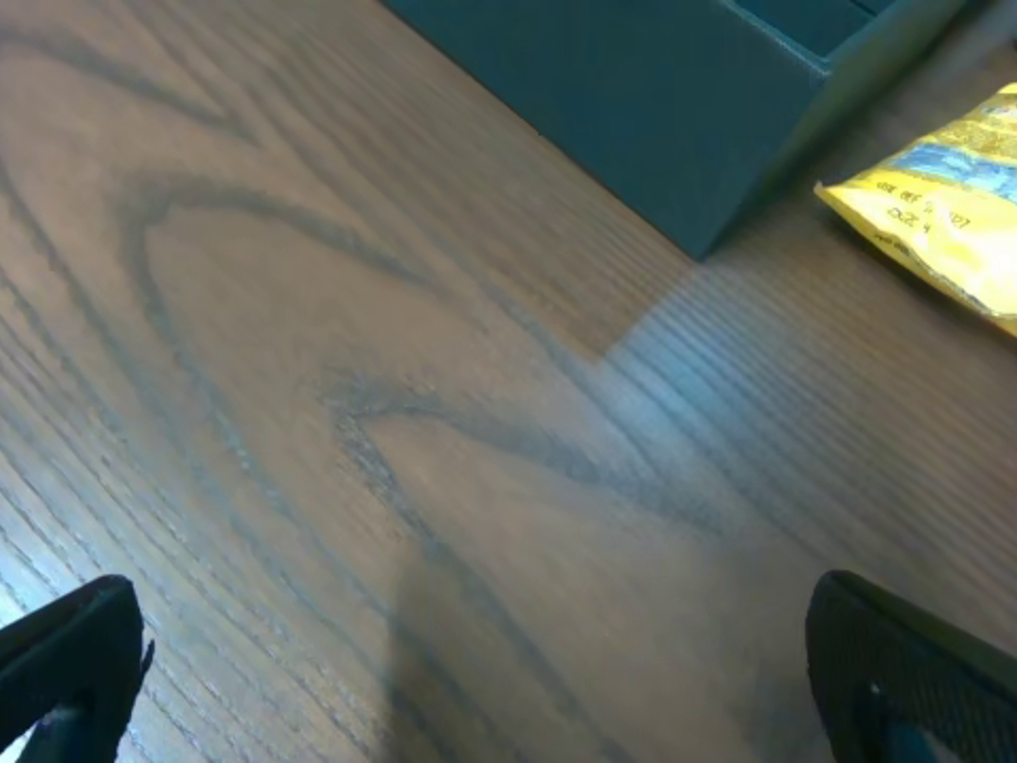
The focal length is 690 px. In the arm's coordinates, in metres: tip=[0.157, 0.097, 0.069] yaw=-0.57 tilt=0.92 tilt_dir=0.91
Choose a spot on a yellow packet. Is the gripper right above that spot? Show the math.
Yellow packet: at (1005, 204)
Where the gripper would land: (424, 678)
Error right in the image ≈ 0.172 m
Error up in the image ≈ 0.133 m
Image right, in the arm's axes = (cos(yaw), sin(yaw)) = (cos(-0.57), sin(-0.57)) = (0.842, -0.540)
Image up, in the arm's axes = (-sin(yaw), cos(yaw)) = (0.540, 0.842)
Move = error right × image right + error up × image up = 0.172 × (0.842, -0.540) + 0.133 × (0.540, 0.842) = (0.217, 0.019) m
Goal = tip + move = (0.157, 0.097) + (0.217, 0.019) = (0.374, 0.116) m
Distance to move = √(0.217² + 0.019²) = 0.218 m
Lined up (within 0.02 m)? 0.218 ≥ 0.02, so no
